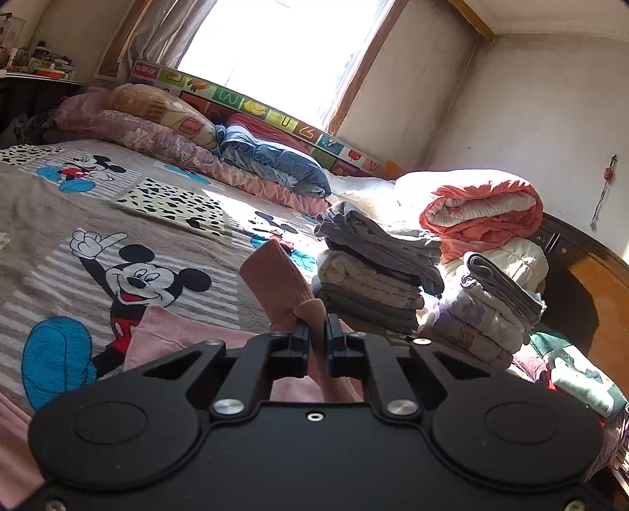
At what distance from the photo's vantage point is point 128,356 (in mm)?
228

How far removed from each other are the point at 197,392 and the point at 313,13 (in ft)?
6.581

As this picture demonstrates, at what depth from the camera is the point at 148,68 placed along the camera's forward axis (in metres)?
1.175

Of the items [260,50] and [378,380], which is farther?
[260,50]

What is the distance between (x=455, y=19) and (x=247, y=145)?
80.63 inches

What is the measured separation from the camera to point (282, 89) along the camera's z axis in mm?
1551

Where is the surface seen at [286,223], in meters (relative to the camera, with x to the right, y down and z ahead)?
(-0.103, -0.102, 1.015)

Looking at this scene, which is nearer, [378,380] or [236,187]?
[378,380]

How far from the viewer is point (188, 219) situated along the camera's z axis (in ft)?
2.106

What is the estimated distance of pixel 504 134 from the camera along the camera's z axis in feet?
4.802

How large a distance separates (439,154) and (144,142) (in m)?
1.867

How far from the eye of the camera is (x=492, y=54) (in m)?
1.574

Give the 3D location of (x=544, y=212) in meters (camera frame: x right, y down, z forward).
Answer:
(1.161, -0.209, 1.146)

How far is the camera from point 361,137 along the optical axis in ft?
6.009

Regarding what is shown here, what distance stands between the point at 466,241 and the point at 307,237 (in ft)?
1.942

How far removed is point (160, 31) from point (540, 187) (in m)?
2.204

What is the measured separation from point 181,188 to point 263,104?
937 mm

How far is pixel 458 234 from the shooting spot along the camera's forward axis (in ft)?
3.397

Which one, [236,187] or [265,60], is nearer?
[236,187]

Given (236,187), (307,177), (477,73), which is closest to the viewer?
(236,187)

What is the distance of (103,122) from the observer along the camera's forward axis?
0.905m

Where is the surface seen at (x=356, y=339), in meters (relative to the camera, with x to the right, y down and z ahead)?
(0.014, 0.031, 0.102)

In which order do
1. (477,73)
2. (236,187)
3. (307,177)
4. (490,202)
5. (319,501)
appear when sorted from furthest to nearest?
(477,73) > (307,177) > (236,187) > (490,202) > (319,501)
